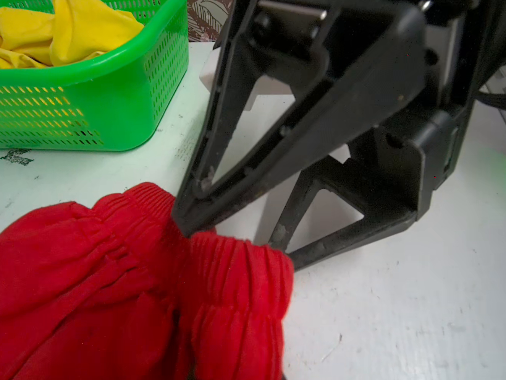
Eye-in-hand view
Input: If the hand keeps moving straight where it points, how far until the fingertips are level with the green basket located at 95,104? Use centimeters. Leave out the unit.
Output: 16.8
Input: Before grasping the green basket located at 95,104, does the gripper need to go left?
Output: Yep
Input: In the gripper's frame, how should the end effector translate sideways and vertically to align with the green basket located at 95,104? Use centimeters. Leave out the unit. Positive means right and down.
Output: [-11.2, -6.3]
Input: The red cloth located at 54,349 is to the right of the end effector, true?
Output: Nope
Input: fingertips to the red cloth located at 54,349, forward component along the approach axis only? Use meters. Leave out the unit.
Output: 0.025
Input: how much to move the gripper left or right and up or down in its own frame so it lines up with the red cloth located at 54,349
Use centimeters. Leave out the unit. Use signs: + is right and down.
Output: [-8.8, 2.9]
